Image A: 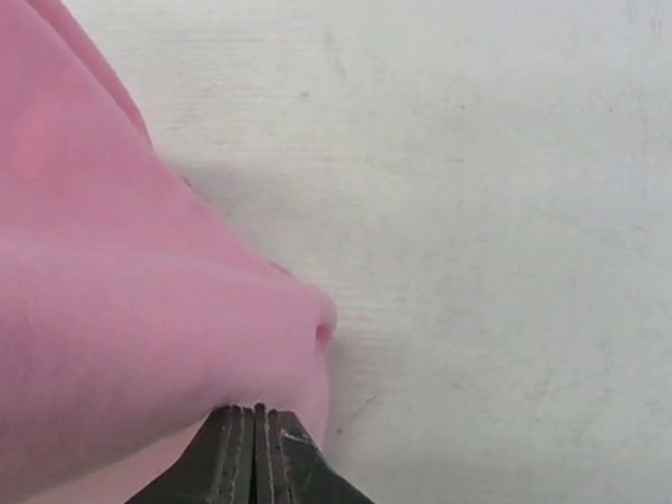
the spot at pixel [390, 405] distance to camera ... 28.2 cm
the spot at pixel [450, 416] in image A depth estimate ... 28.1 cm
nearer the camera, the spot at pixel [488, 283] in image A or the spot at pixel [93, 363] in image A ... the spot at pixel [93, 363] in image A
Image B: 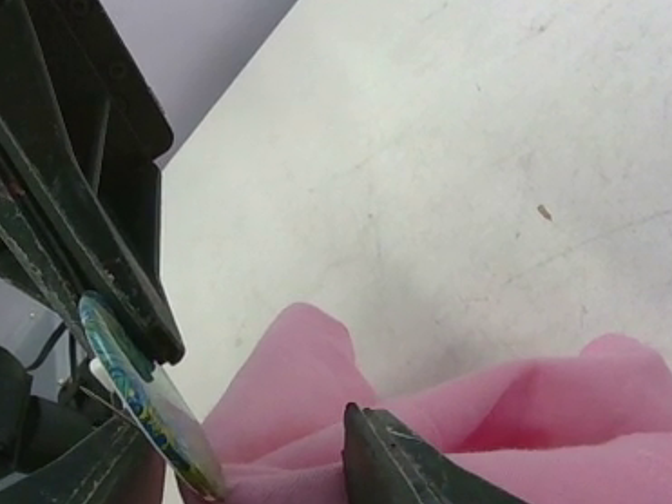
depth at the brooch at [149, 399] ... 11.3 cm
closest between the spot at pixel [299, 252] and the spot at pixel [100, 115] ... the spot at pixel [100, 115]
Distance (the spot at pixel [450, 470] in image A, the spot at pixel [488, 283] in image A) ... 7.5 cm
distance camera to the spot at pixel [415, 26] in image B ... 52.3 cm
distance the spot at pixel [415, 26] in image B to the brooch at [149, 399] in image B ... 45.6 cm
